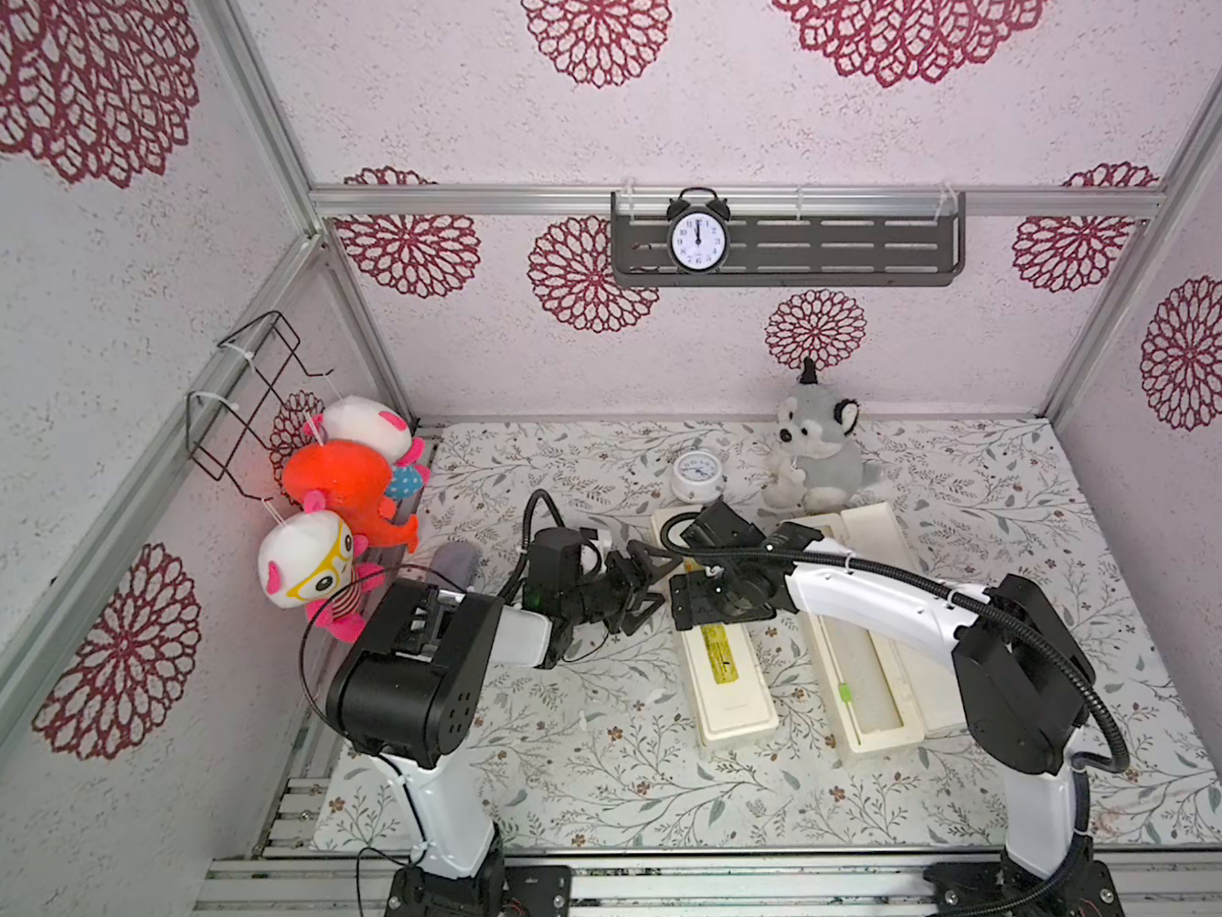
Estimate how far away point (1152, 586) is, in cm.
102.2
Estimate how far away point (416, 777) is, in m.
0.54
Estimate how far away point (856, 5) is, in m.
0.79
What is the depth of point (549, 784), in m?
0.84
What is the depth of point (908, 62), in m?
0.83
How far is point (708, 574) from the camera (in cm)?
82.9
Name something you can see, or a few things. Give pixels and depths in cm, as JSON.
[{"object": "red plush toy", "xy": [351, 477], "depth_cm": 89.0}, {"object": "black alarm clock", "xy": [696, 230], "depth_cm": 91.1}, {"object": "black wire basket", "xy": [246, 368], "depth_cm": 79.4}, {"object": "white pink plush top", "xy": [369, 422], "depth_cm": 96.5}]
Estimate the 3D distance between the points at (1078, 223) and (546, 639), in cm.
95.0
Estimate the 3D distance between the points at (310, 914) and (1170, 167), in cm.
141.7
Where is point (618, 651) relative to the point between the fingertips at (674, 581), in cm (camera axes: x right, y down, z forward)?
-8.0, 9.8, 0.1
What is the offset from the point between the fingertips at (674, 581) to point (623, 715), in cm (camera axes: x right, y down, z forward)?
-6.5, 16.7, -5.9
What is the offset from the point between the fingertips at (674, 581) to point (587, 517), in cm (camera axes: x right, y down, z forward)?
-14.8, -8.4, 15.2
